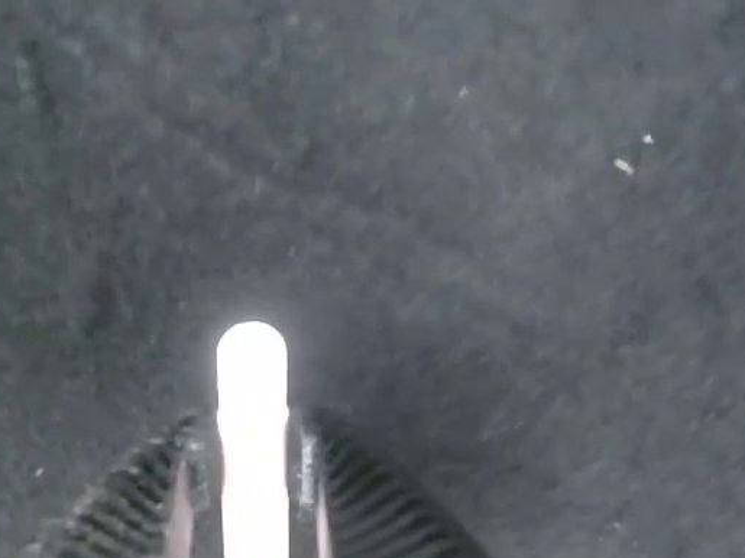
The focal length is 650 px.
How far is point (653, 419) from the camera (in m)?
0.120
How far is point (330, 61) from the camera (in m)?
0.097
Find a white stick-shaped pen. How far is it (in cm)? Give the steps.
Pixel: (253, 463)
Edges: (222, 509), (288, 506)
Size in the image = sqrt((288 - 222)^2 + (509 - 506)^2) = 66 px
Physical size: about 1.3 cm
Depth = focal length * physical size / size in the image = 650 * 1.3 / 66 = 12.8 cm
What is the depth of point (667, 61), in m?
0.096
